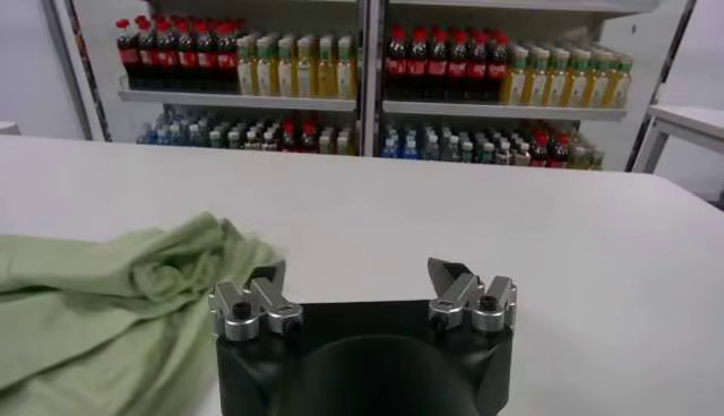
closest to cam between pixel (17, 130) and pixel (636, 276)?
pixel (636, 276)
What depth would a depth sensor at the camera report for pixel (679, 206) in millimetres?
493
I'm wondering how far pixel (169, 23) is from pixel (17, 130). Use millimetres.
860
